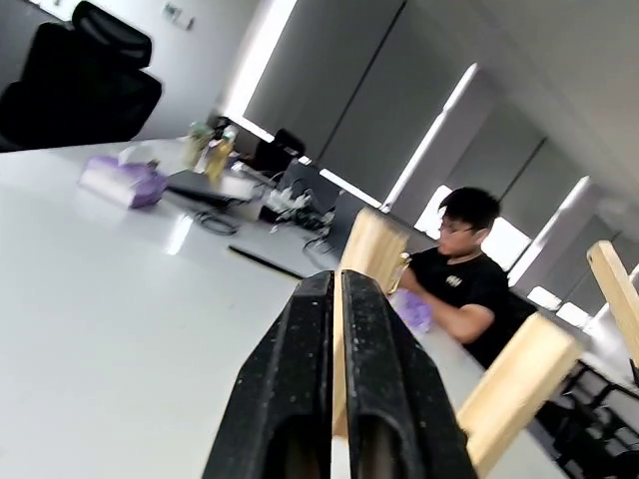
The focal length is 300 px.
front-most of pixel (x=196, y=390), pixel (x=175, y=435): pixel (x=175, y=435)
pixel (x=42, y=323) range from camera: 269 millimeters
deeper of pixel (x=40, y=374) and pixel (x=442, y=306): pixel (x=442, y=306)
